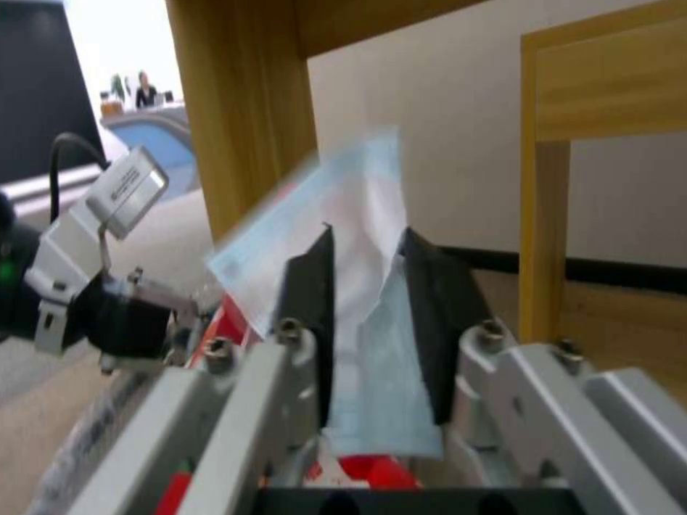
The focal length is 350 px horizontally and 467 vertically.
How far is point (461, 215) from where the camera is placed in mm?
1044

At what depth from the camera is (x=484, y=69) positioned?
89.8 cm

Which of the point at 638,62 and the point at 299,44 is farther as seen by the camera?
the point at 299,44

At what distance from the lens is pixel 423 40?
965 mm

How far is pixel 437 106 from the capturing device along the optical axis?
0.995 metres

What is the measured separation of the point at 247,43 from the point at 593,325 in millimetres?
779

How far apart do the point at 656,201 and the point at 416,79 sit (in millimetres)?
619

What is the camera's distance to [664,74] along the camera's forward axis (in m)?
0.303

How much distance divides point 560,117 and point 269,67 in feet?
2.029

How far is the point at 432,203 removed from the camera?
1.087 meters

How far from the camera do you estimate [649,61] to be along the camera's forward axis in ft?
1.005

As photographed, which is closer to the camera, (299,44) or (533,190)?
(533,190)

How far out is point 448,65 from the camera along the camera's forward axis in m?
0.946

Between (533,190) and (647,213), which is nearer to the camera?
(533,190)

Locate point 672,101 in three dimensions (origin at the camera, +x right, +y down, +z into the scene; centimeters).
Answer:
(28.8, -10.2, 30.4)

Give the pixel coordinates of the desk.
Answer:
(242, 105)

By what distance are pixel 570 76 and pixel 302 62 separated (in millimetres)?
640

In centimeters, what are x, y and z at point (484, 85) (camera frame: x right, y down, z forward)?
(36.8, -33.6, 90.8)
